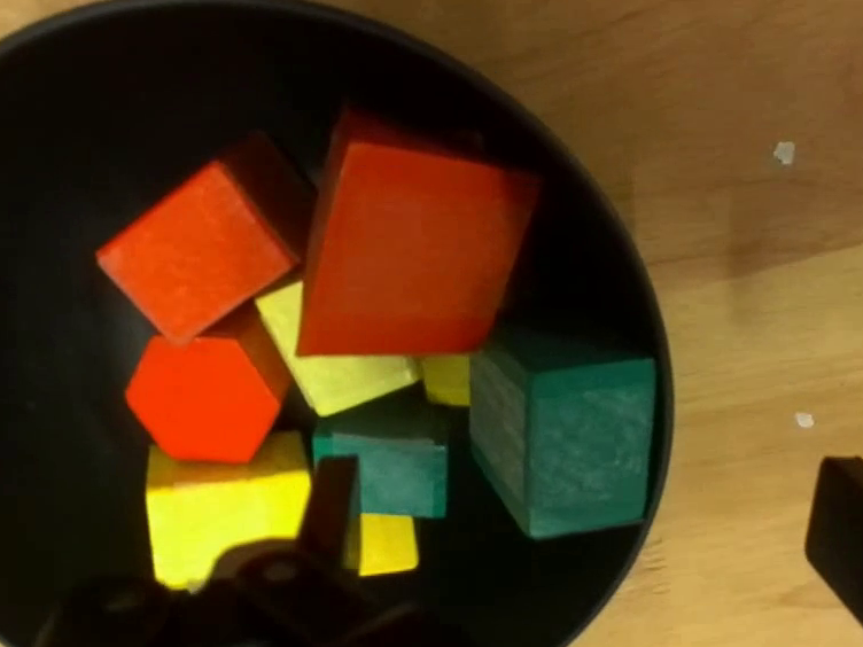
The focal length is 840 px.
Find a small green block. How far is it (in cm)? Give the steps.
Location: (405, 476)
Opposite edges: (312, 448), (447, 453)
Size in pixels = sqrt((447 - 312)^2 + (453 - 448)^2) = 135 px
Actual size: about 3.4 cm
Distance from the camera = focal length * actual size / size in pixels = 840 * 3.4 / 135 = 21.2 cm
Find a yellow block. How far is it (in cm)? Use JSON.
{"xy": [227, 521], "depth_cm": 21.4}
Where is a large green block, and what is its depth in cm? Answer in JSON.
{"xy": [589, 447], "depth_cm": 17.0}
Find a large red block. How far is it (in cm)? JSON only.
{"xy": [417, 246], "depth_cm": 16.0}
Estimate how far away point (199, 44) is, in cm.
18.0
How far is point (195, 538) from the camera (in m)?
0.214
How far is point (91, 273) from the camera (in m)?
0.216
